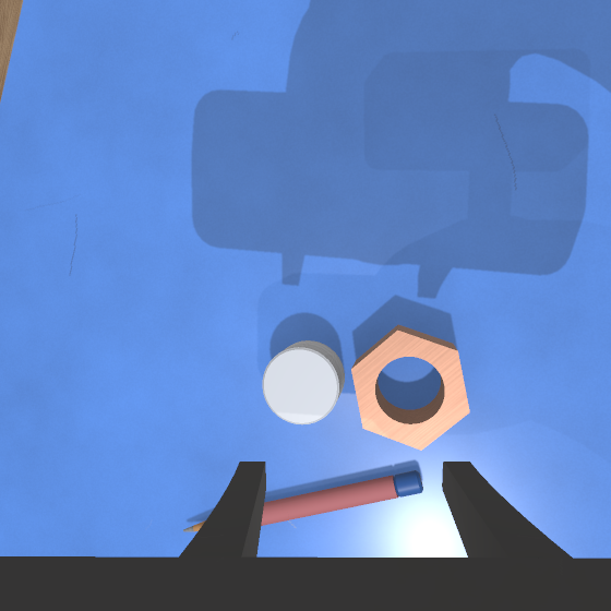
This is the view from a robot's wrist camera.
### Should the hand be moved left or right to match up with the cylinder?
left

### Should the hand be moved left or right to match up with the nut?
right

### Should the hand be moved left or right to match up with the point at column 9, row 95?
left

### Should the hand be moved left or right to match up with the point at column 224, row 96?
left

### Should the hand be moved left or right to match up with the point at column 421, row 112?
right

### Distance, please: fingertips to the pen. Report lengths in meters. A rough figure will do. Number only.
0.08

### I need the approach-axis distance from the fingertips to the point at column 224, row 96. Report lengths in meters. A rough figure will do. Number only.
0.10

